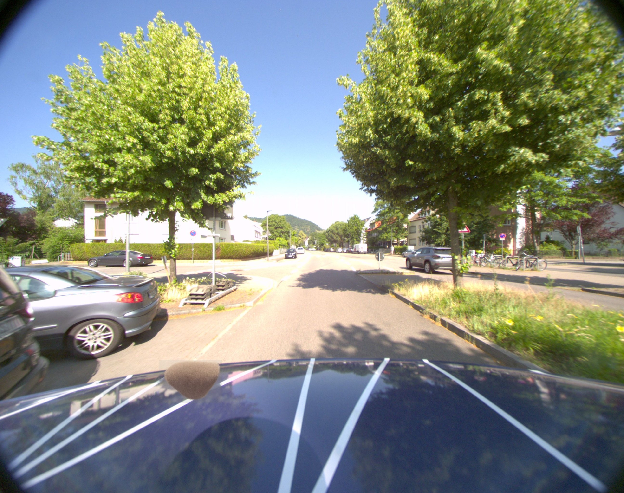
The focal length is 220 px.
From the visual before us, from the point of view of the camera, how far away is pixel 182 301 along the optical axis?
6.09 meters

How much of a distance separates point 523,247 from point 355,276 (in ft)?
102

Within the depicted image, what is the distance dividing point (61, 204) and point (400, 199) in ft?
163

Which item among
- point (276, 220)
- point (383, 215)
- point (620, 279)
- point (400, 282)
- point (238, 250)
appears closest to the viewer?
point (400, 282)

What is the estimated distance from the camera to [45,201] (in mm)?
34173

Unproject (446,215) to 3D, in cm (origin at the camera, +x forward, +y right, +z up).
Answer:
(611, 372, 95)

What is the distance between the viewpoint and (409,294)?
629 centimetres

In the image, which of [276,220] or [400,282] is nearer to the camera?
[400,282]

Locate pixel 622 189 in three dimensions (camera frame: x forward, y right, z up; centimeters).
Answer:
(744, 1050, 200)

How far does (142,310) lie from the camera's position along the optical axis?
12.0 ft

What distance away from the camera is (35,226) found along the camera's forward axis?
30973 mm

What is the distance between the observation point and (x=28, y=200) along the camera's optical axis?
3435 cm

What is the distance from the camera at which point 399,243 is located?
2031 inches

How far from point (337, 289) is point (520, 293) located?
6834 millimetres

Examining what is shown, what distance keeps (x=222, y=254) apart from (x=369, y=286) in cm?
1628

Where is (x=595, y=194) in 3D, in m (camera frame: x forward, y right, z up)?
(8.05, 10.38, 2.01)

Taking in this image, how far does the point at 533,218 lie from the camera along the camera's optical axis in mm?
27342

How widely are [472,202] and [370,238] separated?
2203 inches

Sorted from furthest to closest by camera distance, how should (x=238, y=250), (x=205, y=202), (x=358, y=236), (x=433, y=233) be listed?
(x=358, y=236)
(x=433, y=233)
(x=238, y=250)
(x=205, y=202)

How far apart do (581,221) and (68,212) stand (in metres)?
76.1

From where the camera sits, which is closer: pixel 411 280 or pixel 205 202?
pixel 205 202

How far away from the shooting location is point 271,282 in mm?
10663

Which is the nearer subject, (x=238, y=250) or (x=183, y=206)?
(x=183, y=206)
